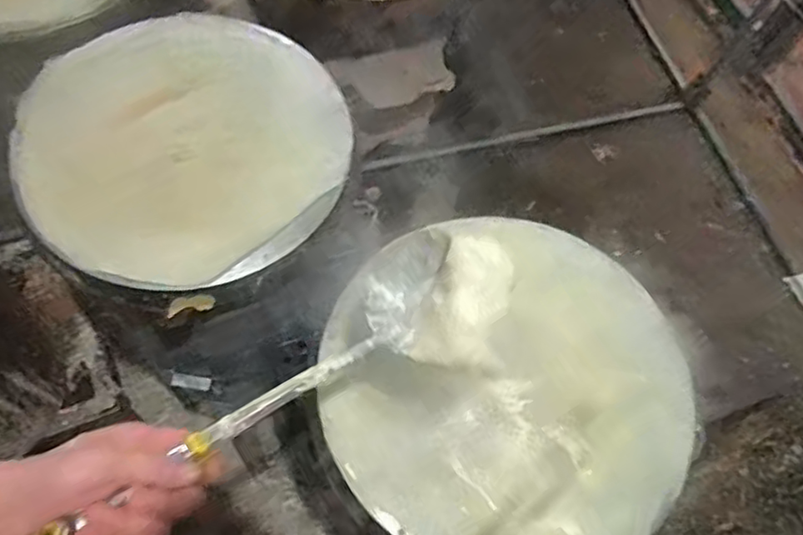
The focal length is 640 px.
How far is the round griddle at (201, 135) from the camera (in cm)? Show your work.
Edge pixels: (8, 150), (353, 150)
Actual size ~ 41.3 cm
Size in pixels = 353 - 8 = 345 px
Distance from the camera = focal length * actual size / size in pixels = 640 * 41.3 / 345 = 76.6 cm
